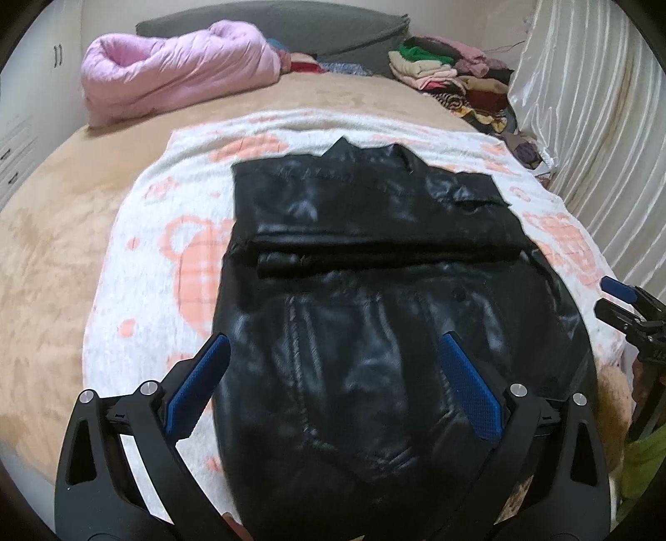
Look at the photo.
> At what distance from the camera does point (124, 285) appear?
21.6 cm.
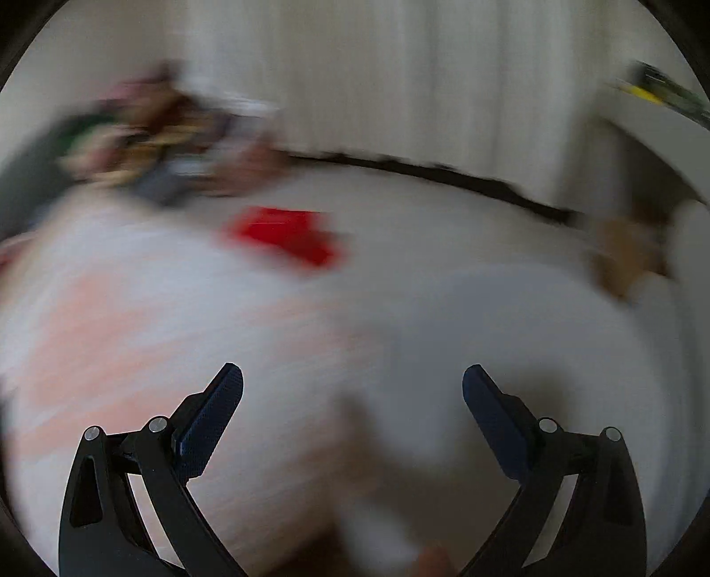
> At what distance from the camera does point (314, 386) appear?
16.3 cm.
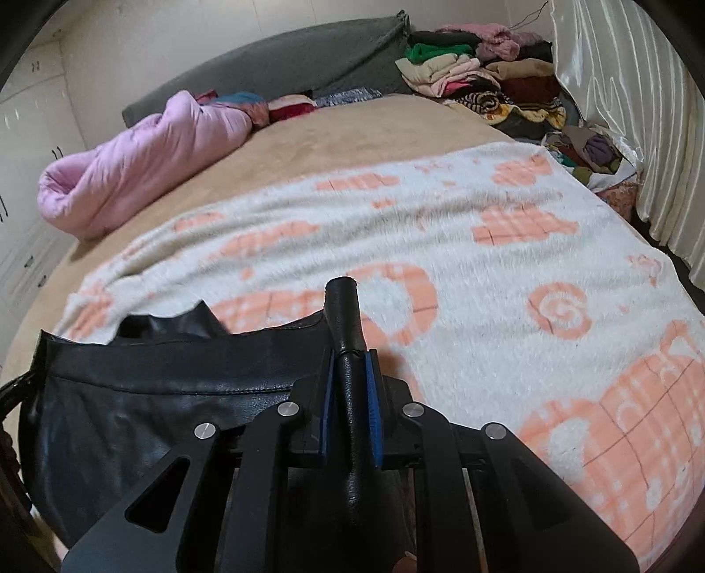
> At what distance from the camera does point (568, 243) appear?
21.8 cm.
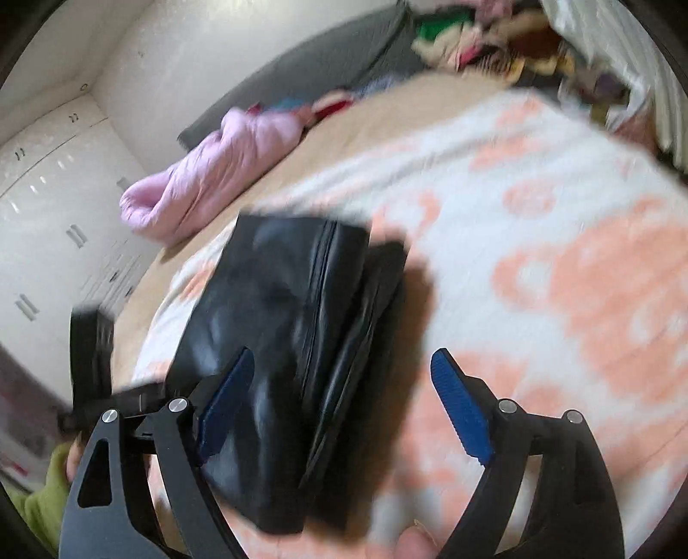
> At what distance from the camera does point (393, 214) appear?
34.3 cm.
